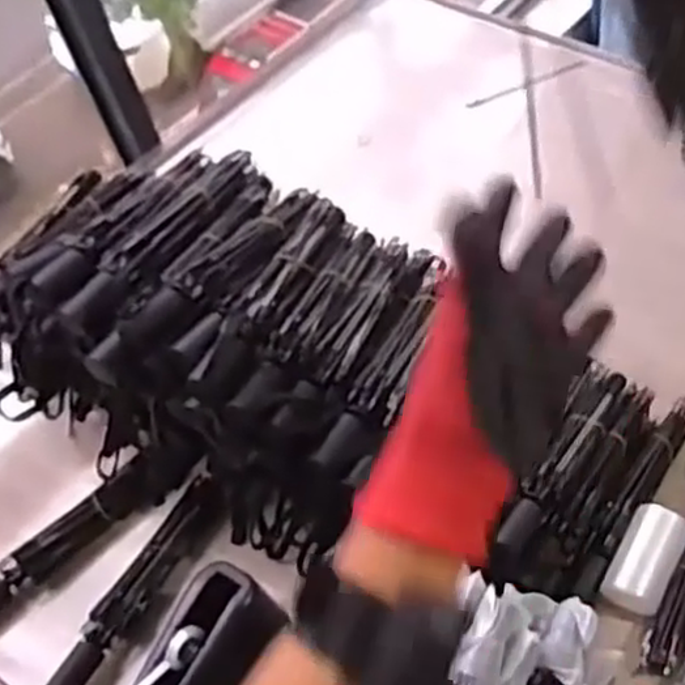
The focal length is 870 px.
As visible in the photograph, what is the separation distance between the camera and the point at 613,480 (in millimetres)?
874

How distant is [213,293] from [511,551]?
14.68 inches

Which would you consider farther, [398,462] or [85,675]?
[85,675]

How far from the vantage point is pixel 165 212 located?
977mm

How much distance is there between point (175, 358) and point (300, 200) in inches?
9.60

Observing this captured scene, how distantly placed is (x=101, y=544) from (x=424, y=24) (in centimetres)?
110.6

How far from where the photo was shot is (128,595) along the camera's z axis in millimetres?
930

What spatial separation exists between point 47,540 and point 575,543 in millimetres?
564

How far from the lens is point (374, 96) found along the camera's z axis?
1606 millimetres

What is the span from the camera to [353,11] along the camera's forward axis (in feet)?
5.347

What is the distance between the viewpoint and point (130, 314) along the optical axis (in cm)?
85.8

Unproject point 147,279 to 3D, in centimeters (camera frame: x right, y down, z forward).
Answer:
(-18.2, -5.4, 92.0)

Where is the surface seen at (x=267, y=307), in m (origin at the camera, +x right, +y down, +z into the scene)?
(-0.065, -0.027, 0.857)

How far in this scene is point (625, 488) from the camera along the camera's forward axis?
0.872 m

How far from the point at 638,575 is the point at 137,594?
0.520 metres

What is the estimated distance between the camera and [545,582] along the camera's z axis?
830 millimetres

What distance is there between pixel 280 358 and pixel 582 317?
403 millimetres

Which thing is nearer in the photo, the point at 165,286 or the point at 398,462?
the point at 398,462

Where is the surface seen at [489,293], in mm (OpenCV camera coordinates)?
(61, -19, 362)

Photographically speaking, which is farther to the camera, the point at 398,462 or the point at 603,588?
the point at 603,588

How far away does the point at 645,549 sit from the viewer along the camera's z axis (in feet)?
2.699
